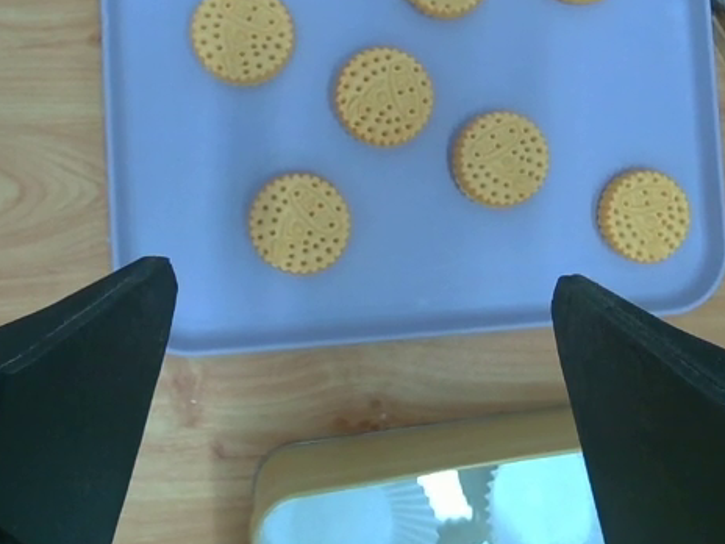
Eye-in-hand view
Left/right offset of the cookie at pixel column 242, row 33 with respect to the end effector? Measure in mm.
left 60
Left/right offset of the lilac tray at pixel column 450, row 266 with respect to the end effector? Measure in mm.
right 42
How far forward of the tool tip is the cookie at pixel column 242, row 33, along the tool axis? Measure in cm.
18.3
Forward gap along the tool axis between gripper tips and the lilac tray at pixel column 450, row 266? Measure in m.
0.108
